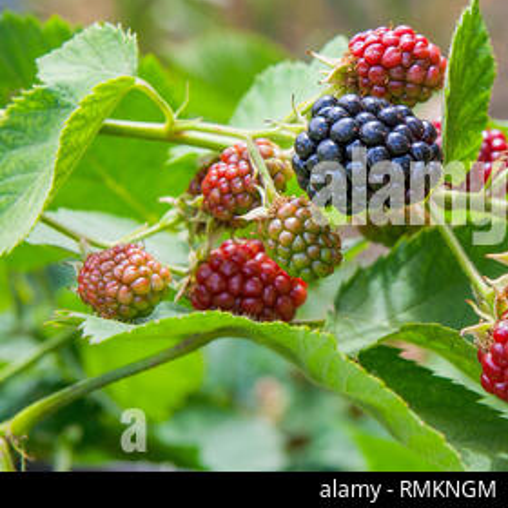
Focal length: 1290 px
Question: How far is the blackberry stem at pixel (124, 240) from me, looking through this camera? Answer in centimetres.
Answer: 22.3

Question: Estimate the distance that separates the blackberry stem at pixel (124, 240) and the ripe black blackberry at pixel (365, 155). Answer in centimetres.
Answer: 4.8

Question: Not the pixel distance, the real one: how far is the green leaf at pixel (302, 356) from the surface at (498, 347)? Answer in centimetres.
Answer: 3.1

